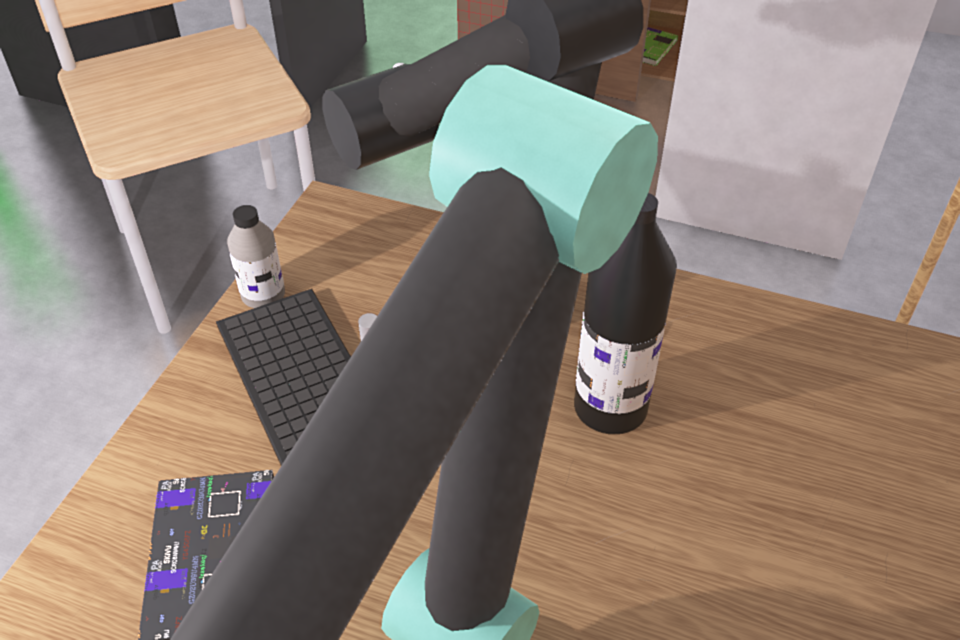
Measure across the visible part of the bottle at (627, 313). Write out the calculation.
True size ≈ 8.4 cm
Endpoints: (585, 305), (665, 321)
Apparent size = √((665 - 585)² + (321 - 305)²) = 82 px
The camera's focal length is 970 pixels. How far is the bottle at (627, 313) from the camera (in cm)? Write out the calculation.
Distance from the camera = focal length × true size / apparent size = 970 × 8.4 / 82 = 99.4 cm
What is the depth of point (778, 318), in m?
1.257
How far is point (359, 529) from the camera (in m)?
0.479
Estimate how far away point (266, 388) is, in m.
1.154
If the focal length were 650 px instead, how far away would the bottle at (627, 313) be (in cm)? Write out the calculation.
Distance from the camera = focal length × true size / apparent size = 650 × 8.4 / 82 = 66.6 cm
